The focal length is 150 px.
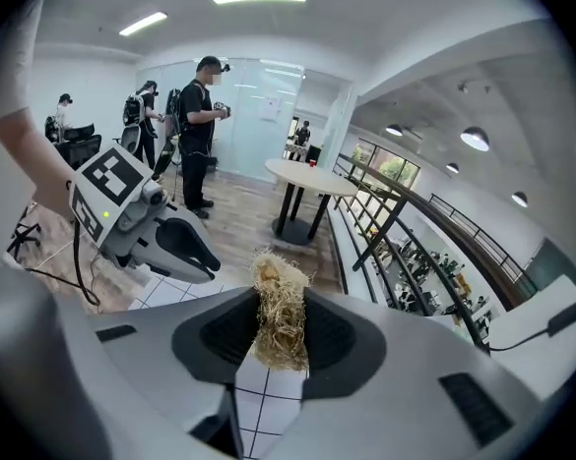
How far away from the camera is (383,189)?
591.5 centimetres

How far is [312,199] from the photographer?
9.320 feet

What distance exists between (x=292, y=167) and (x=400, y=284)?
18.481 feet

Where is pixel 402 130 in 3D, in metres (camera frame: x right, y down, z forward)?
(3.478, -2.900, 3.267)

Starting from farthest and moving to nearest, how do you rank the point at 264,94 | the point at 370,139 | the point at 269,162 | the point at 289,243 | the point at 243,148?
the point at 370,139, the point at 243,148, the point at 264,94, the point at 289,243, the point at 269,162

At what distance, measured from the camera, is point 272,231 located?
177.3 centimetres

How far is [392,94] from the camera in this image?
2.717m

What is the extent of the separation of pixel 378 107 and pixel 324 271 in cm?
542.9

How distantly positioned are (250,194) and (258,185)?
447mm

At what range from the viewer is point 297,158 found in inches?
170.00

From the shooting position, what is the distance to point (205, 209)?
175.9cm

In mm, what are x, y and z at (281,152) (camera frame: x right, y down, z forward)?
(-129, -1528, 2706)

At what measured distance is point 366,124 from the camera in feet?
12.867

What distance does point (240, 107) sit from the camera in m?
2.219

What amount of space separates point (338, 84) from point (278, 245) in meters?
3.310

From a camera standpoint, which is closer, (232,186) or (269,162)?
(269,162)

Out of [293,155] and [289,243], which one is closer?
[289,243]
